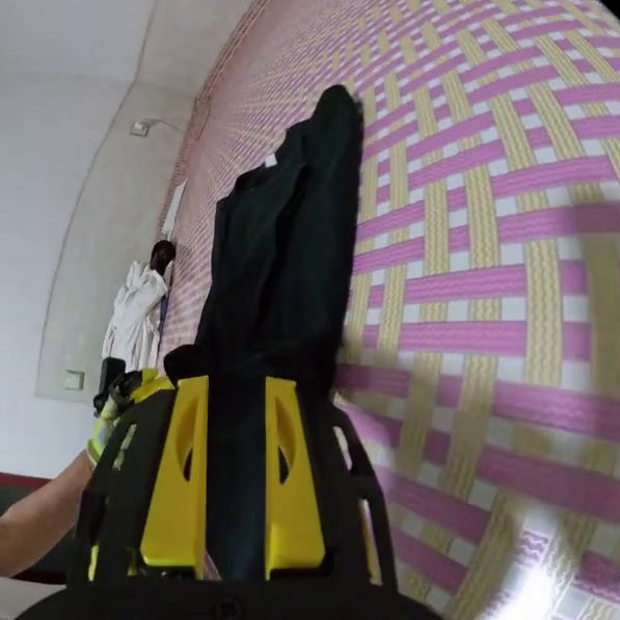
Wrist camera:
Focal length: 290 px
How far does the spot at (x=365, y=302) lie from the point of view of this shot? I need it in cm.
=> 15.3
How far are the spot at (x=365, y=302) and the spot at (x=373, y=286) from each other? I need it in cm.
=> 1.1
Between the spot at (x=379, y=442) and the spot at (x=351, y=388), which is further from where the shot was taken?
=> spot at (x=351, y=388)
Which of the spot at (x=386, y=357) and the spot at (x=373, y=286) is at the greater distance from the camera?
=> spot at (x=373, y=286)
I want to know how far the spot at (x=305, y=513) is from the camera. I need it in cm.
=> 6.0
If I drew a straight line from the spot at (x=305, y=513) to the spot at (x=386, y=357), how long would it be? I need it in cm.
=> 8.5
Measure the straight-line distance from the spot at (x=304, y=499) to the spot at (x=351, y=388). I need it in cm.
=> 8.0
